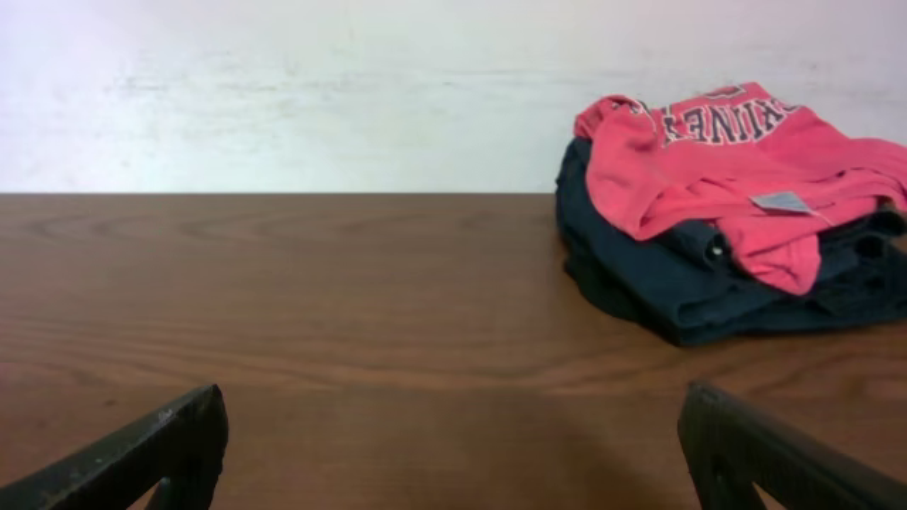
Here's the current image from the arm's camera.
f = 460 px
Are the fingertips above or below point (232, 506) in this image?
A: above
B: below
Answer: A
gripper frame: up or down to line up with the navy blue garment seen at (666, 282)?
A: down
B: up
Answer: A
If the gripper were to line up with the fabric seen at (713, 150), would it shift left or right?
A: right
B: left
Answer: A
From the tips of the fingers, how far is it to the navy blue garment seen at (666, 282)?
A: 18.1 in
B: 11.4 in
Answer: B
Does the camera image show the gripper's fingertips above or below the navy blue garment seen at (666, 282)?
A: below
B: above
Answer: A
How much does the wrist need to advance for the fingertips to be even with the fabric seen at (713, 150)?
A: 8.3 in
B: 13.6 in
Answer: B
